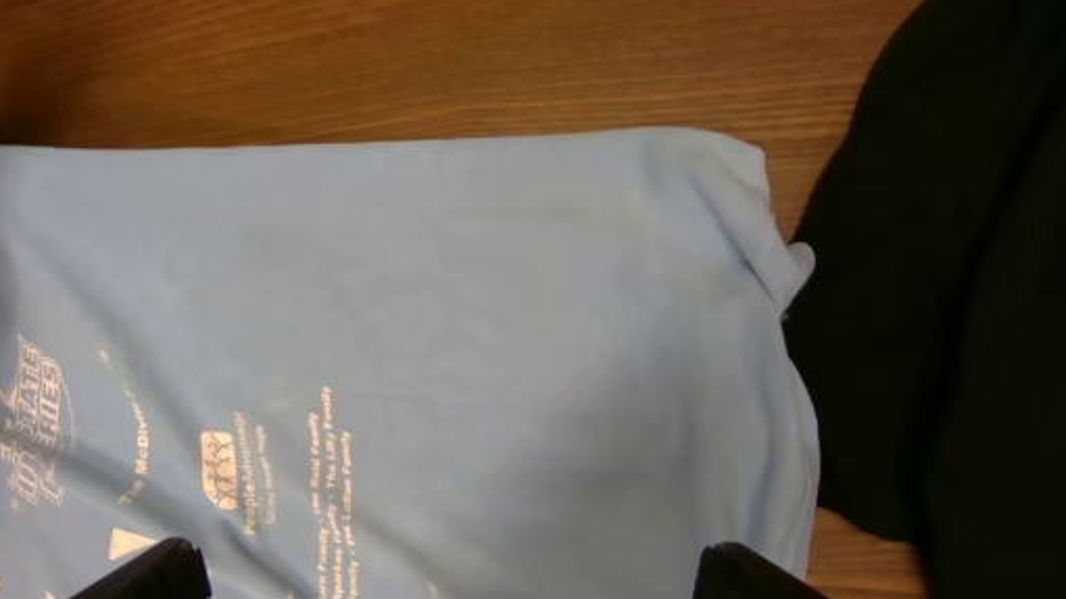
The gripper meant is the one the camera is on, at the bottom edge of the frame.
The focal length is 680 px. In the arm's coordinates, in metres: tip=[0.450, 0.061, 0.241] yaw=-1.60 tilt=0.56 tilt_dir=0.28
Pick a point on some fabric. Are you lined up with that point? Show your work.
Fabric: pixel (397, 366)
Spot straight below the gripper: (543, 451)
Offset right in the image ≈ -0.076 m
Offset up in the image ≈ 0.043 m
Image right, in the arm's axes = (cos(yaw), sin(yaw)) = (cos(-1.60), sin(-1.60)) = (-0.029, -1.000)
Image up, in the arm's axes = (-sin(yaw), cos(yaw)) = (1.000, -0.029)
Move = offset right × image right + offset up × image up = -0.076 × (-0.029, -1.000) + 0.043 × (1.000, -0.029) = (0.045, 0.075) m
Goal = tip + move = (0.450, 0.061) + (0.045, 0.075) = (0.495, 0.136) m
Length of the move = √(0.045² + 0.075²) = 0.087 m
Lined up (within 0.02 m)? 0.087 ≥ 0.02, so no
